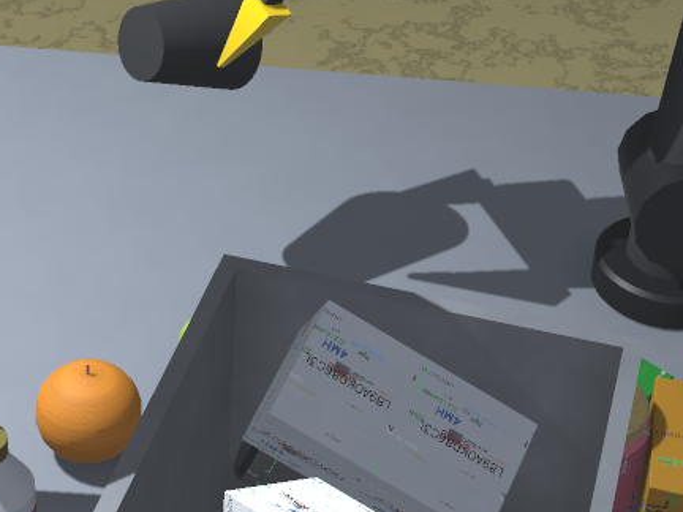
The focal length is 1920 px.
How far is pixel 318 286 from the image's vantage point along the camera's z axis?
1.340 meters

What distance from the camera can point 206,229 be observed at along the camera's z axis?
1.749 m

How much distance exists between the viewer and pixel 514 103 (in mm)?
1952

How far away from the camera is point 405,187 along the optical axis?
5.980ft

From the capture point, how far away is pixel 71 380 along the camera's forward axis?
1.464 meters

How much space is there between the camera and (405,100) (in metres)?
1.944

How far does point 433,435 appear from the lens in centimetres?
125.9

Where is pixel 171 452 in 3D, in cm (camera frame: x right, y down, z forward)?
(-11.1, 12.9, 126.6)

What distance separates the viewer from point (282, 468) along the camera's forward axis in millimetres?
1301

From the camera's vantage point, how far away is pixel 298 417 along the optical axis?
1233mm
